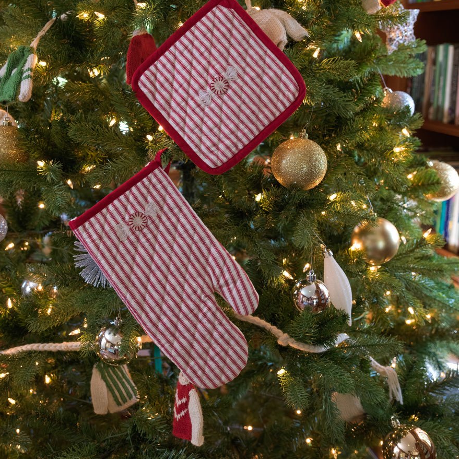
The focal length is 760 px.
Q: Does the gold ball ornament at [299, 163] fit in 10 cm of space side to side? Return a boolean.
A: true
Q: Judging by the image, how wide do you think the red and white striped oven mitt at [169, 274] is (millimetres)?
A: 158 mm
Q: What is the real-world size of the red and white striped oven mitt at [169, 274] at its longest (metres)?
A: 0.318 m
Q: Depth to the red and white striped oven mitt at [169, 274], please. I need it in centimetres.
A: 108.9 cm
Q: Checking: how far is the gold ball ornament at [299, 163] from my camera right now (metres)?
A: 1.110 m
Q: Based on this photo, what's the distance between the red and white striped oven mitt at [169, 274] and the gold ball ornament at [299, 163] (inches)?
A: 9.8 in
